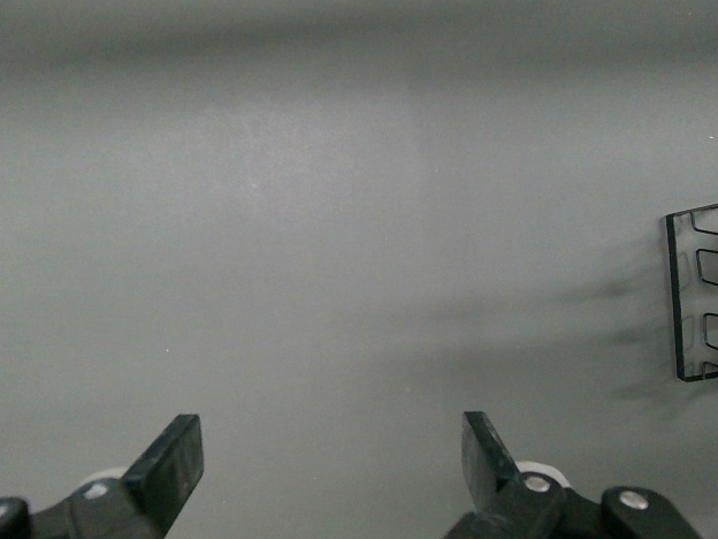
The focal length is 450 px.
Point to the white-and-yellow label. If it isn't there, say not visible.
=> not visible
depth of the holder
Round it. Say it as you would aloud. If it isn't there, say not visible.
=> fifty-eight centimetres
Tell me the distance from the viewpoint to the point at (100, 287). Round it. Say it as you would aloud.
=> fifty-nine centimetres
